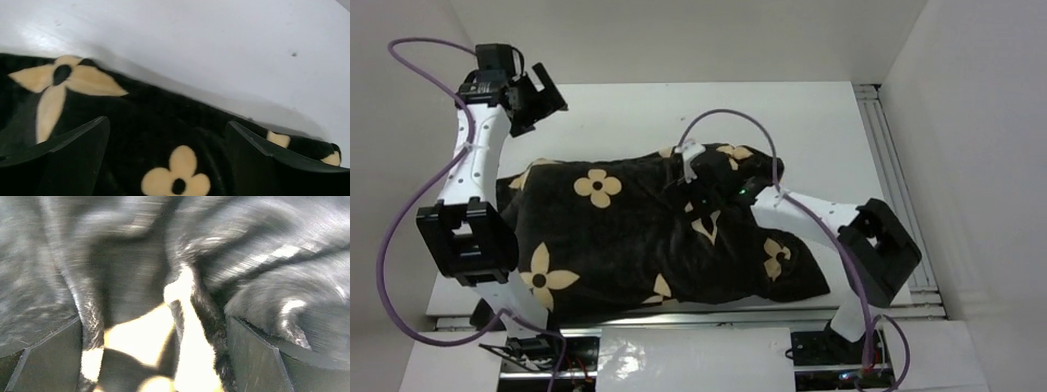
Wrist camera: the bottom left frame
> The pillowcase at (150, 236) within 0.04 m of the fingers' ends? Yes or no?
No.
